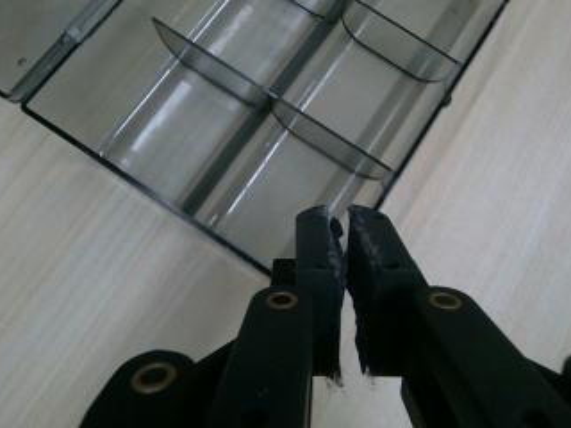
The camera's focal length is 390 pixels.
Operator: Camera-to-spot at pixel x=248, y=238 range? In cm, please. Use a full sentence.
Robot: The spot at pixel x=248, y=238 sits 17.5 centimetres from the camera.
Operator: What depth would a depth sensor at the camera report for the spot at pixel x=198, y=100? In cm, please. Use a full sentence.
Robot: The distance between the lens and the spot at pixel x=198, y=100 is 18.6 centimetres.
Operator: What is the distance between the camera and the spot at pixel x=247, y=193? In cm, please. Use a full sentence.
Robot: The range from the camera to the spot at pixel x=247, y=193 is 17.8 centimetres.
